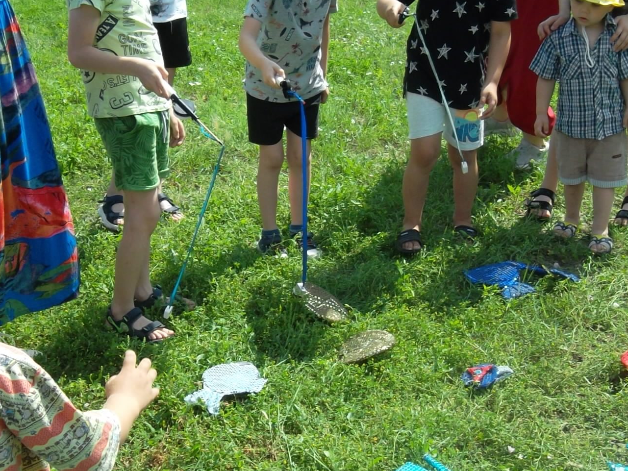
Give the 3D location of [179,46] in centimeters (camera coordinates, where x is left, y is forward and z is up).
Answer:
(72, 499, 102)

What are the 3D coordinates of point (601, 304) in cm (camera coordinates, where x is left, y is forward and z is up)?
(-126, 396, -30)

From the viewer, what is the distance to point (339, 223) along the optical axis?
4.76 m

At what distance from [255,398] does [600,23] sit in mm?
2443

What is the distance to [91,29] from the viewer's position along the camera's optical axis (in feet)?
11.2

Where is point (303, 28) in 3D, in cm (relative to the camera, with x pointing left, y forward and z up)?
(5, 418, 93)

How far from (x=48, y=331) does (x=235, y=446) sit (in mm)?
1152

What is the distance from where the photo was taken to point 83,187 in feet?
17.3

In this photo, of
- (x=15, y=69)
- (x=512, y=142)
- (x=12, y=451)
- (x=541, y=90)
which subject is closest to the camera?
(x=12, y=451)

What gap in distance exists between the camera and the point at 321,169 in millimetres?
5365

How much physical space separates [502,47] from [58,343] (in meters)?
2.42

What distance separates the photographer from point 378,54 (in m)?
7.49

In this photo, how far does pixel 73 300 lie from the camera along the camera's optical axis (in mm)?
4014

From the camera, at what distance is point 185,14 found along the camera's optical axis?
194 inches

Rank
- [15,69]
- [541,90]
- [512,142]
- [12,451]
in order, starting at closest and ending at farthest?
[12,451] < [15,69] < [541,90] < [512,142]

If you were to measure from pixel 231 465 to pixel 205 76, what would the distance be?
451cm

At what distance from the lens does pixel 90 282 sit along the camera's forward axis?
4.20m

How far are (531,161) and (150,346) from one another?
2748 mm

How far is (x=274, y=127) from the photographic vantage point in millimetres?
4310

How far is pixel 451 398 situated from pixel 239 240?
162 cm

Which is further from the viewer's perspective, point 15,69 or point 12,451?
point 15,69

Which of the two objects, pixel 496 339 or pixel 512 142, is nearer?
pixel 496 339
